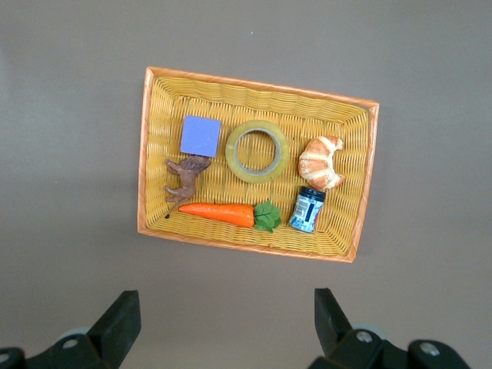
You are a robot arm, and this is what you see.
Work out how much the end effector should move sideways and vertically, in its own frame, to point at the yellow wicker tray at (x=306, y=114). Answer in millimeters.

right 122 mm, up 144 mm

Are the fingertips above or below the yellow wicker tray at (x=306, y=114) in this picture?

below

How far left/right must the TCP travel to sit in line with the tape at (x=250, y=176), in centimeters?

right 1.9 cm

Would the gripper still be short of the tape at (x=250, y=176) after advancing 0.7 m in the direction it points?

no

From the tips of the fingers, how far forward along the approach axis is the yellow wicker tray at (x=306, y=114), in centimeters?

39.9 cm

